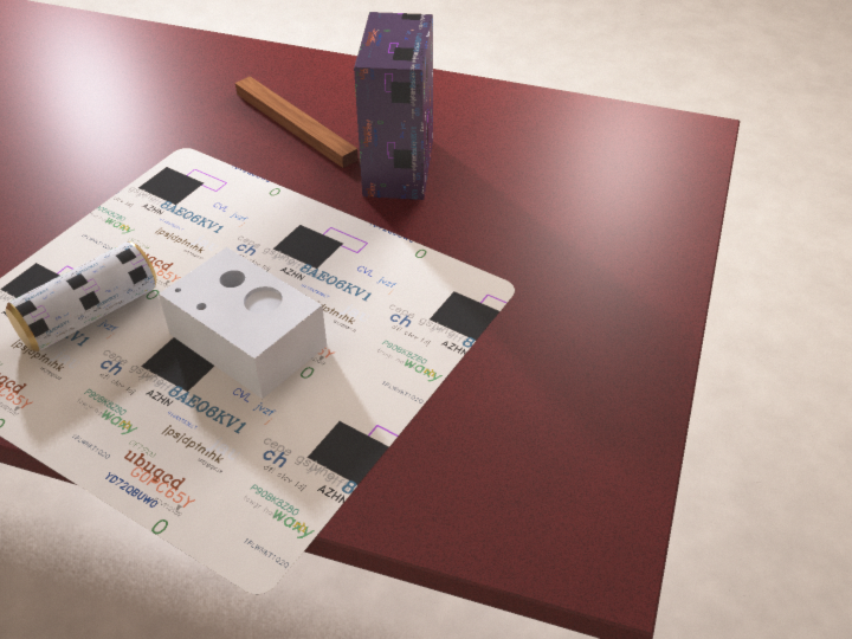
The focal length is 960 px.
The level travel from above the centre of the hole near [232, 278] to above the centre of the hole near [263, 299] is 0.043 m.
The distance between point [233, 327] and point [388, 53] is 0.328 m.
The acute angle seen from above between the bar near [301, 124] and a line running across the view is 47°.
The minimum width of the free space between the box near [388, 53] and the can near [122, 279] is 0.249 m.
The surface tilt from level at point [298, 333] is 89°.
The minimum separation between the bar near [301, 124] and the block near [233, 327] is 0.221 m.
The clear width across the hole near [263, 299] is 0.036 m.
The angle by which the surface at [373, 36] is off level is 0°.
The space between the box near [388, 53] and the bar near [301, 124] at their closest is 0.015 m.
